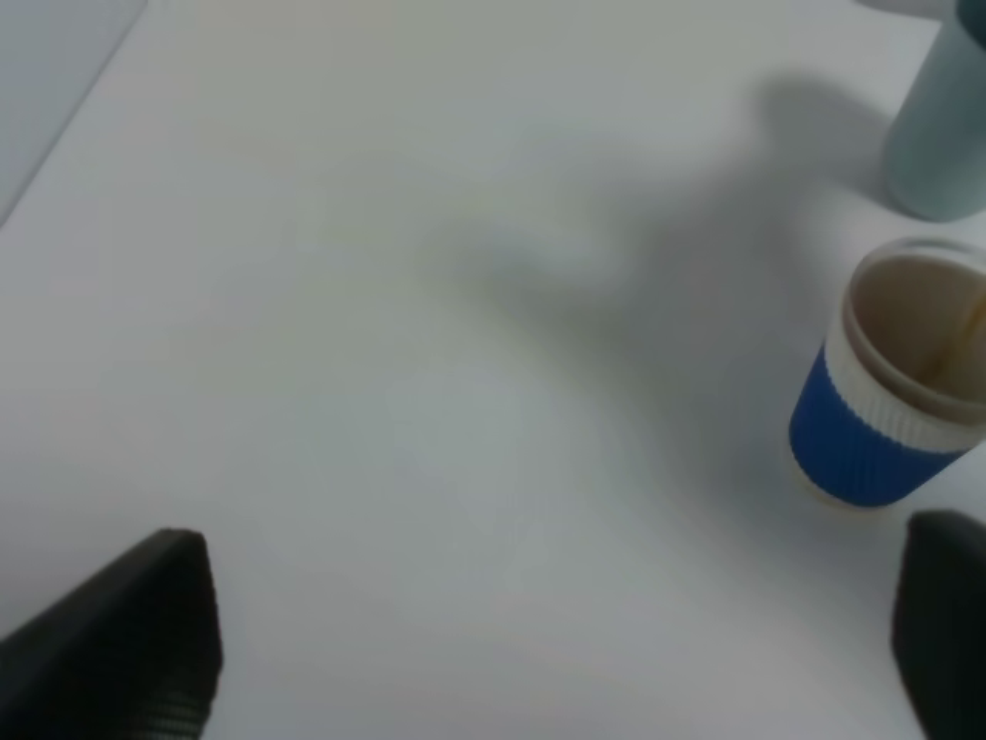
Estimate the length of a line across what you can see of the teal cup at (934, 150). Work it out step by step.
Real span: about 10.1 cm
Edge pixels: (934, 40), (934, 221)
Span in the image = 221 - 40 = 181 px
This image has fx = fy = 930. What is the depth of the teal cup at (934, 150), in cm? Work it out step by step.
Distance from the camera = focal length * real span / span in the image = 930 * 10.1 / 181 = 51.9 cm
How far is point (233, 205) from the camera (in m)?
0.542
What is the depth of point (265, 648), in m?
0.394
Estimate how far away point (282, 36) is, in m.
0.634
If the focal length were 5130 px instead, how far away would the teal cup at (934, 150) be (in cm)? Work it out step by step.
Distance from the camera = focal length * real span / span in the image = 5130 * 10.1 / 181 = 286.3 cm
